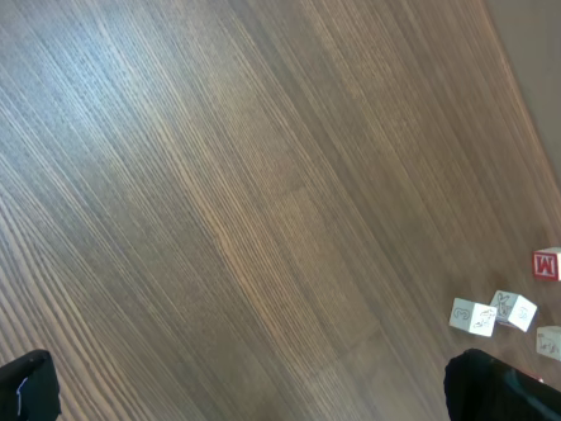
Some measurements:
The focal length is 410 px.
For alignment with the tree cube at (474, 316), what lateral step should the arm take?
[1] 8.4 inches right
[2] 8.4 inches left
1

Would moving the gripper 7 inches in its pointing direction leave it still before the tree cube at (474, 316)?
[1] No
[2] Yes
2

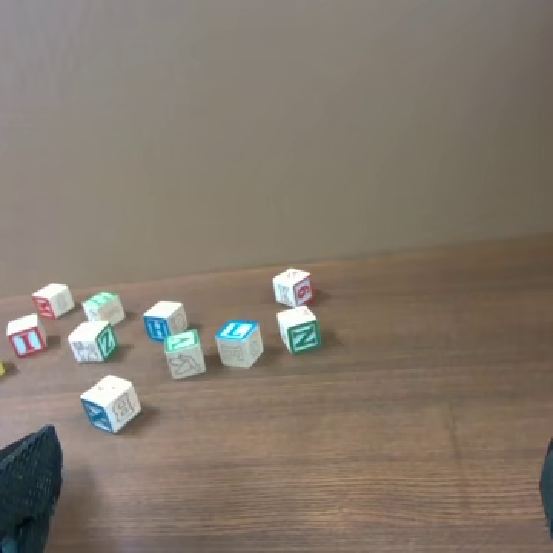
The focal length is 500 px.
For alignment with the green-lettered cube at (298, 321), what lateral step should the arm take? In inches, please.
0.2 inches left

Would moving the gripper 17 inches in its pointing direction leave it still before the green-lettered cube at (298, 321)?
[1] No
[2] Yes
1

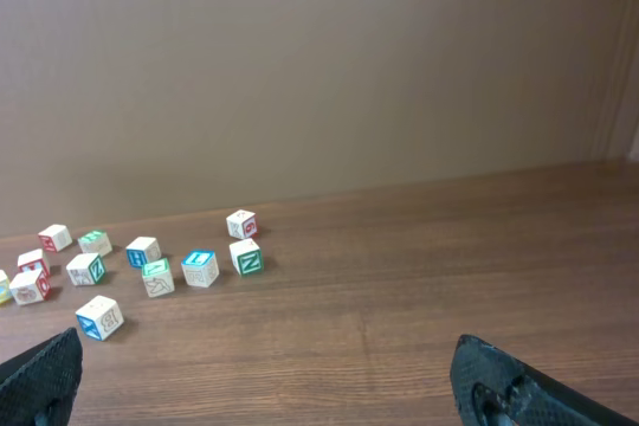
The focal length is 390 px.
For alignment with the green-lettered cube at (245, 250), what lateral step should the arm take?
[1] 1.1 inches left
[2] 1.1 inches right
1

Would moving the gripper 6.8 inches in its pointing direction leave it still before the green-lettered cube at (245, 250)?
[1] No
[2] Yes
2

